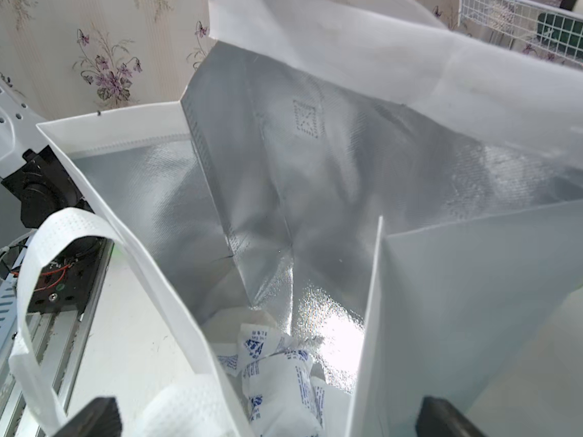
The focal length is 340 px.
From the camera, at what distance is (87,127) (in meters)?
0.20

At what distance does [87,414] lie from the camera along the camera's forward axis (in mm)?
84

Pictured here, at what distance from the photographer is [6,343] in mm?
362

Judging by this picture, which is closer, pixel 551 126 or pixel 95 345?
pixel 551 126

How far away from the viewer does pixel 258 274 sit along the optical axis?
14.94 inches

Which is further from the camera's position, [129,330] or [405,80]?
[129,330]

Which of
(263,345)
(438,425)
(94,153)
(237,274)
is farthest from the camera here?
(237,274)

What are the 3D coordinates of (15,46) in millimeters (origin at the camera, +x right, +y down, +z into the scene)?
(-495, -286, 576)

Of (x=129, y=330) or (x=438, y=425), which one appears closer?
(x=438, y=425)

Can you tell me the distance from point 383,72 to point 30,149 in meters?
0.38

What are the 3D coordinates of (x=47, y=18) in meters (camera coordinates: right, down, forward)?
(-0.423, -0.323, 0.564)

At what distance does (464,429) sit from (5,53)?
0.81m

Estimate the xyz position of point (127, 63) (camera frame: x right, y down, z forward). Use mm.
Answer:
(-314, -276, 633)

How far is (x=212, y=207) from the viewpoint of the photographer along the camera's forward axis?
0.29 meters

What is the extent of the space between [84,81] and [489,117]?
0.73 meters

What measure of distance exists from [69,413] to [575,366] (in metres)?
0.51

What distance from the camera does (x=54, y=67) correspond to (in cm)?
60.9

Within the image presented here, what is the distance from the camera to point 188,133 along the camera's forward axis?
0.23 metres

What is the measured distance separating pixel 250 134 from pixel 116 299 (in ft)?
0.92

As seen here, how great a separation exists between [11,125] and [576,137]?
438 mm

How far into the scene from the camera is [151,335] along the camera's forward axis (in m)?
0.38

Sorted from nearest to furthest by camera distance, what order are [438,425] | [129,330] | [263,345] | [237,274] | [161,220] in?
[438,425]
[161,220]
[263,345]
[237,274]
[129,330]

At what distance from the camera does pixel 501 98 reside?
0.11 meters
